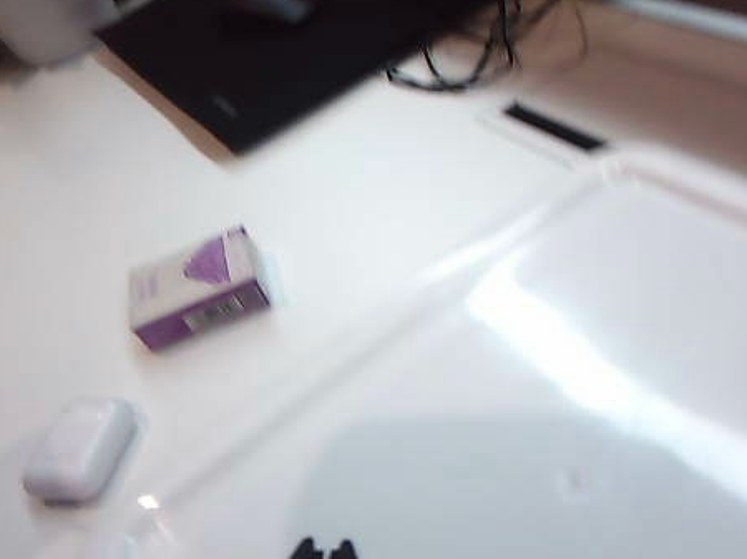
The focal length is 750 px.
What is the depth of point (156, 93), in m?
0.703
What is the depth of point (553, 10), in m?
0.600
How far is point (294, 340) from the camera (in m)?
0.414
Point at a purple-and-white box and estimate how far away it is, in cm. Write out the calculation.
Location: (200, 291)
Endpoints: (128, 317), (259, 264)
Span in the image = √((259 - 128)² + (317 - 264)²) = 141 px
Physical span ≈ 7.9 cm
Distance from the camera = focal length × physical span / span in the image = 750 × 7.9 / 141 = 42.0 cm
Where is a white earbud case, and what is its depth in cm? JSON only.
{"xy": [80, 450], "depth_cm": 37.1}
